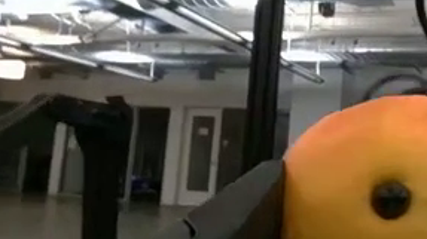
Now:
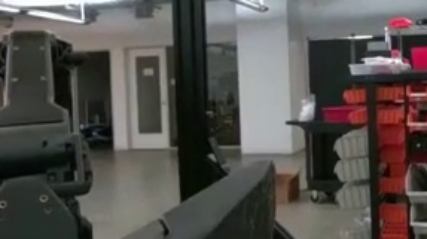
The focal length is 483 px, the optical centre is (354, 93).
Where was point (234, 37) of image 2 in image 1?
[288, 105]
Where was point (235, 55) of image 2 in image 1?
[287, 122]
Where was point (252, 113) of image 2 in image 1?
hidden
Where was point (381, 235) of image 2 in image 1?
out of view
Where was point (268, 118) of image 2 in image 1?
hidden
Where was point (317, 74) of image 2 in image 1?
hidden
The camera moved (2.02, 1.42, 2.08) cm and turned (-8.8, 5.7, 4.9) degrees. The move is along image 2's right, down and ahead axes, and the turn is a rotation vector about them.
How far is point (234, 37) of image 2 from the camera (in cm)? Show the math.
In image 1: (288, 105)
Lens distortion: small
Without the rotation = (288, 105) rotated by (8.8, -5.7, -4.9) degrees = (236, 38)
Disparity in x = 236 - 234 = 2 px, too small to triangulate
Depth ≈ 516.0 cm
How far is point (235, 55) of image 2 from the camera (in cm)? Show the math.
In image 1: (287, 122)
Lens distortion: small
Without the rotation = (287, 122) rotated by (8.8, -5.7, -4.9) degrees = (237, 55)
Disparity in x = 237 - 235 = 2 px, too small to triangulate
Depth ≈ 515.7 cm
